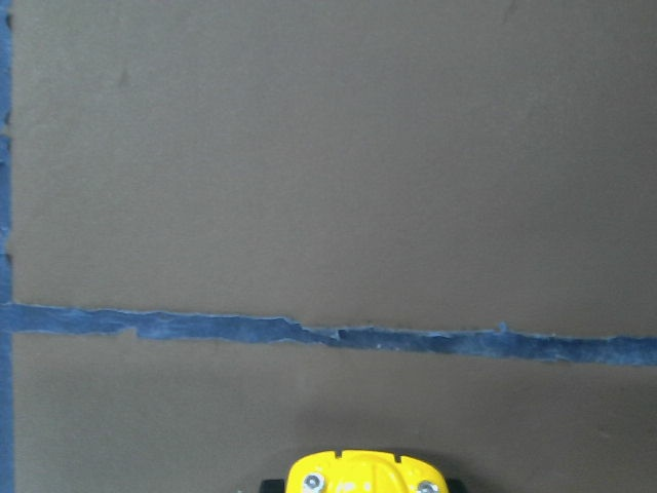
How far back from the lens is pixel (306, 169)? Tell me briefly.

It's roughly 0.157 m from the lens.

Compute the depth of pixel (69, 270) in camera coordinates. Tell me briefly.

That's 0.161 m.

Estimate the camera's range to pixel (473, 287). Tell me briefly.

About 0.158 m from the camera.

Pixel (473, 287) is how far from pixel (231, 126)? Tell me briefly.

Close to 0.096 m.

From the camera, how far is pixel (431, 19)? Tell me briefly.

It's about 0.153 m away.

